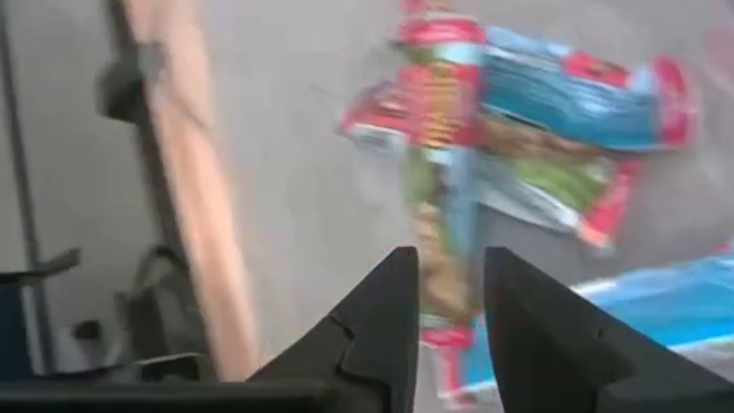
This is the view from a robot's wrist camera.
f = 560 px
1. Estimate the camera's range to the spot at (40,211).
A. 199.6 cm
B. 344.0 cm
A
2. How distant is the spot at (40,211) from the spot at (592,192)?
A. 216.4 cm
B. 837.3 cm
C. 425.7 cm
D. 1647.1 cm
A
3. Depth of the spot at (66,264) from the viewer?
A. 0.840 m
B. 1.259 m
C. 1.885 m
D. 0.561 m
C
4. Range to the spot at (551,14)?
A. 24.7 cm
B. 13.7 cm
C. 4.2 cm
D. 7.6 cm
A
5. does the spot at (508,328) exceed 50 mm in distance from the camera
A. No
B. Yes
B
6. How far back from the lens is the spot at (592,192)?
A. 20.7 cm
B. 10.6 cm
A
